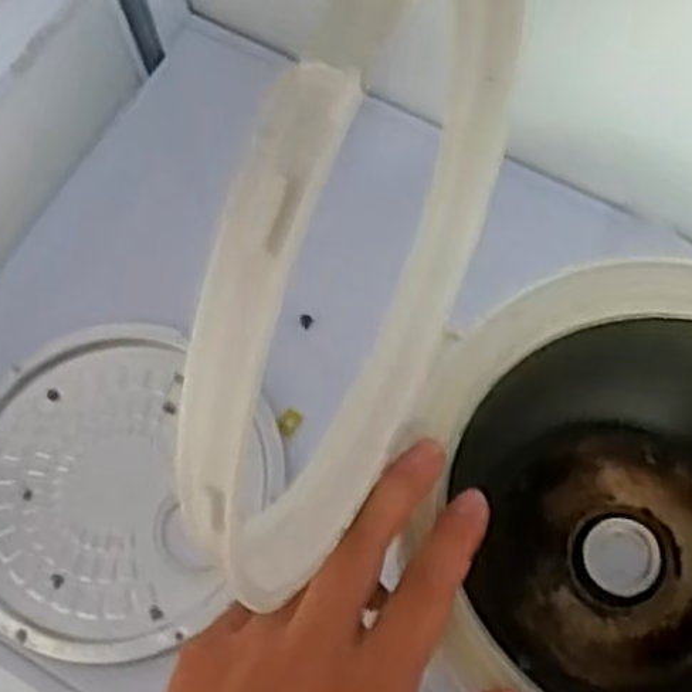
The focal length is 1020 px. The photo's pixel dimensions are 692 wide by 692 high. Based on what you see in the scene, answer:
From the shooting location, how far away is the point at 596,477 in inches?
18.72

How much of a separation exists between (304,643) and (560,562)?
6.86 inches

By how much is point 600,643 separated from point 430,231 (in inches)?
8.09

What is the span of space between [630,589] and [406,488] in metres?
0.150

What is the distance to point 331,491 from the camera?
1.127 feet

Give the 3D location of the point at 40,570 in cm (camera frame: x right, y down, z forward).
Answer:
(-16.5, 12.2, 55.7)

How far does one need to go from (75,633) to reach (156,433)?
0.374 feet

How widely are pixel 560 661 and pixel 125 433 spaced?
0.271m

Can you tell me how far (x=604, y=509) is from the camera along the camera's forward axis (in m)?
0.473

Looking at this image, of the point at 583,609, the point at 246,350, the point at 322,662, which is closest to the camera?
the point at 246,350

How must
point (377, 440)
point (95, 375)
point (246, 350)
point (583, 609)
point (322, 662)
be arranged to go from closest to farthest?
point (246, 350)
point (322, 662)
point (377, 440)
point (583, 609)
point (95, 375)

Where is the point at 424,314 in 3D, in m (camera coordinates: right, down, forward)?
(0.029, -0.012, 0.378)

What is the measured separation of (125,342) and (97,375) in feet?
0.083

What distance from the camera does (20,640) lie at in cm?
53.3

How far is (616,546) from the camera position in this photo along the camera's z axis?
1.499ft

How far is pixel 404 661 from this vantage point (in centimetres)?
33.1

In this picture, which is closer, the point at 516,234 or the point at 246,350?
the point at 246,350

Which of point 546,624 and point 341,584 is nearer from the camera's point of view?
point 341,584

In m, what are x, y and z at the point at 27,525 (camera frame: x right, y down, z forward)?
(-0.175, 0.099, 0.566)

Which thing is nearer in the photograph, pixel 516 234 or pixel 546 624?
pixel 546 624

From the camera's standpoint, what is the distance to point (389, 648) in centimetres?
33.1

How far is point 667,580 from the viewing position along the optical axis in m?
0.461

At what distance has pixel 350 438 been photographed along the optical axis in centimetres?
35.9
